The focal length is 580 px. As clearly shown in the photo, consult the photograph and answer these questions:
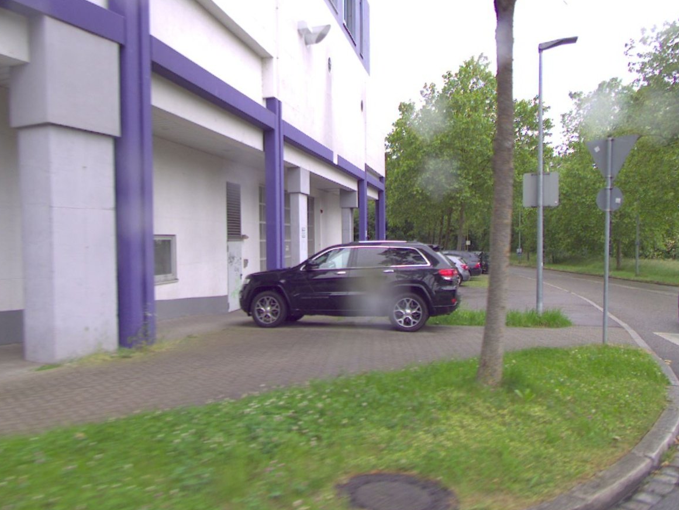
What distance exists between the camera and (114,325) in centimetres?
822

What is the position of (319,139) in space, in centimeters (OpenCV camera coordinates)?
(-70, -375, 1971)

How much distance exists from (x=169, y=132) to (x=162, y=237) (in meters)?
2.44

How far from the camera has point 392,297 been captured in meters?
11.8

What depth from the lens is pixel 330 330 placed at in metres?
11.0

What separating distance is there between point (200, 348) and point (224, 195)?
9171 mm

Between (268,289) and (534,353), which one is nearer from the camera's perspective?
(534,353)

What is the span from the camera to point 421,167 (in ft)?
128

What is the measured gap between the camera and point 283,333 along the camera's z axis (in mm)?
10655

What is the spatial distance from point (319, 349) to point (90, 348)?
3252 mm

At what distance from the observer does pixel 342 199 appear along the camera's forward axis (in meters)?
28.5

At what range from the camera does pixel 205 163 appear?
16.0 meters

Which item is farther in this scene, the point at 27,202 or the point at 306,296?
the point at 306,296

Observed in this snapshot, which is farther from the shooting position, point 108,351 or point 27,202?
point 108,351

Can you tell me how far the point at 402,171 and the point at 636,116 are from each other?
13.2 meters

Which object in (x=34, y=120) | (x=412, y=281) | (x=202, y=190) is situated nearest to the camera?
(x=34, y=120)

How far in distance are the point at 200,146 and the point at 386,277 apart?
22.1 feet

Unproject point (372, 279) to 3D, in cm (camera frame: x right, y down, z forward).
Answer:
(65, 47, 1162)

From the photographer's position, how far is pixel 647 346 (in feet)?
31.3

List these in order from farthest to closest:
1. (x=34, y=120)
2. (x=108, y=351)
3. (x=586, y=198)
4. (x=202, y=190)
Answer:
1. (x=586, y=198)
2. (x=202, y=190)
3. (x=108, y=351)
4. (x=34, y=120)

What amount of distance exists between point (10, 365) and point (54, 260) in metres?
1.40

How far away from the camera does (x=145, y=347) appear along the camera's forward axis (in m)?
8.68

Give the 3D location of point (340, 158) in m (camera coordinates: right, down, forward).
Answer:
(0.01, -3.64, 22.92)
